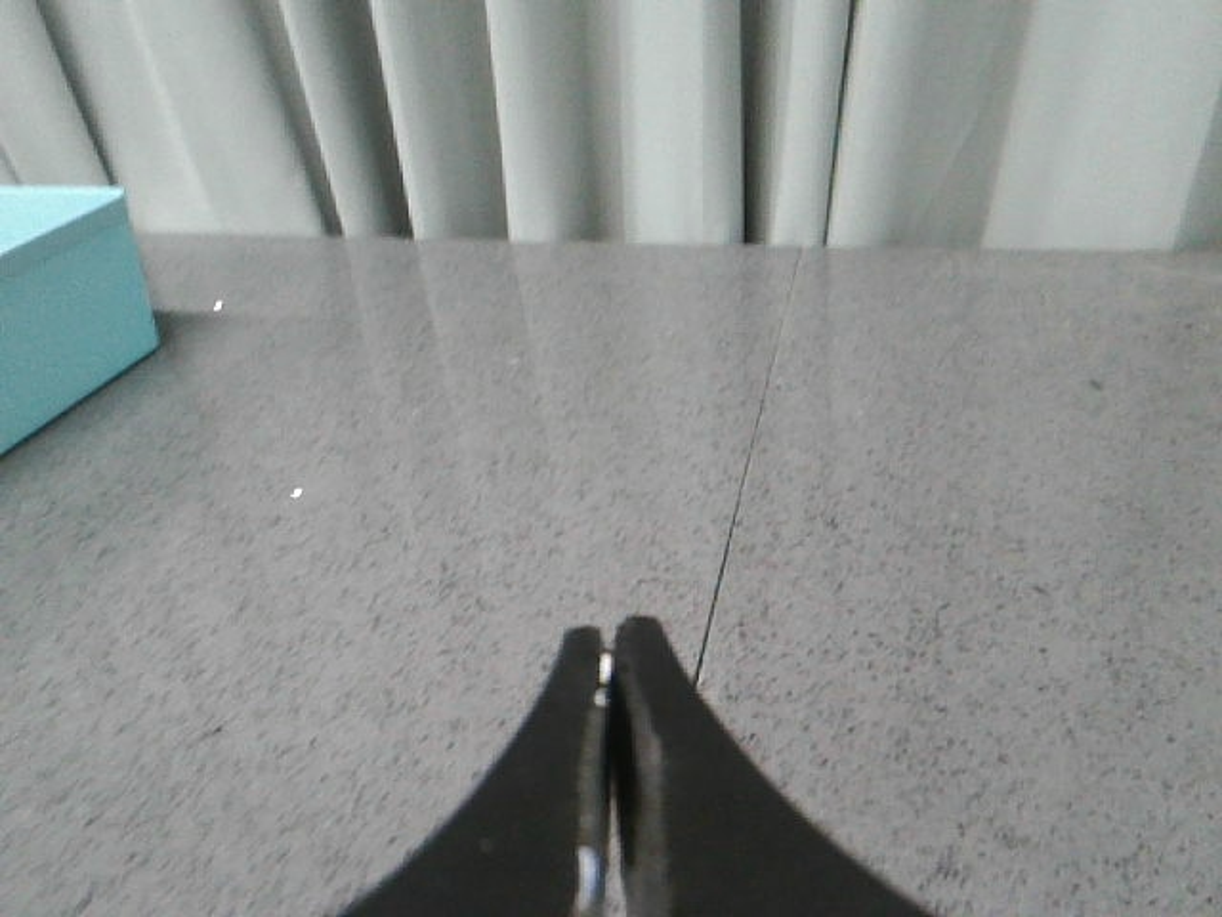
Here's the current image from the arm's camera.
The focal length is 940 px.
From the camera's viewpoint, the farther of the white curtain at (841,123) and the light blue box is the white curtain.
